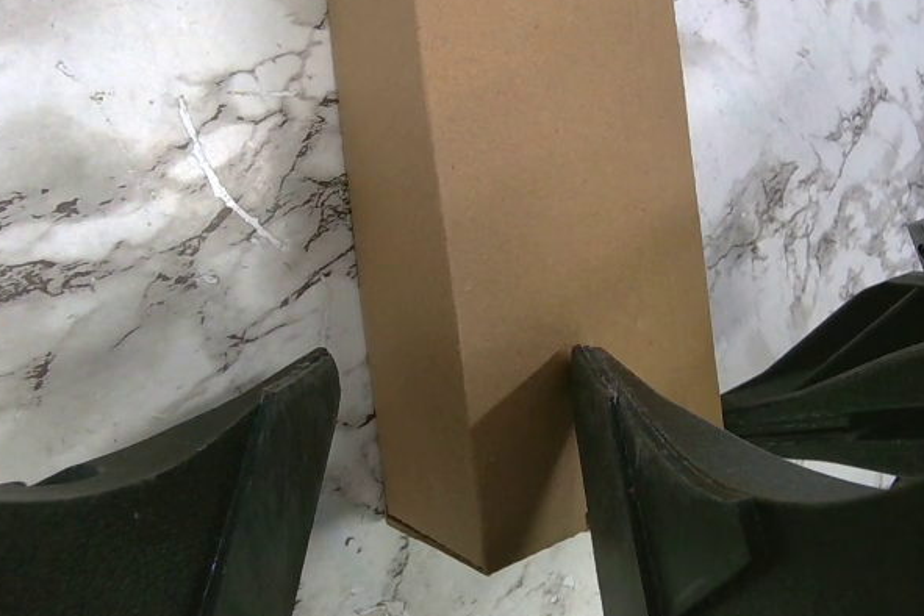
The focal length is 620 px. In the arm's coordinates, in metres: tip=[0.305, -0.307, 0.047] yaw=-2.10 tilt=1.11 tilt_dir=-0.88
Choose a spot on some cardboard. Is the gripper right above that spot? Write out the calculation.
Cardboard: at (516, 135)
Spot straight below the gripper: (452, 361)
Offset right in the image: about 0.006 m
Offset up in the image: about 0.052 m
Image right, in the arm's axes = (cos(yaw), sin(yaw)) = (cos(-2.10), sin(-2.10)) = (-0.505, -0.863)
Image up, in the arm's axes = (-sin(yaw), cos(yaw)) = (0.863, -0.505)
Move = offset right * image right + offset up * image up = 0.006 * (-0.505, -0.863) + 0.052 * (0.863, -0.505) = (0.042, -0.031) m
New position = tip + move = (0.305, -0.307) + (0.042, -0.031) = (0.347, -0.338) m
Distance to move = sqrt(0.042^2 + (-0.031)^2) = 0.052 m
Lined up (within 0.02 m)? 0.052 >= 0.02, so no
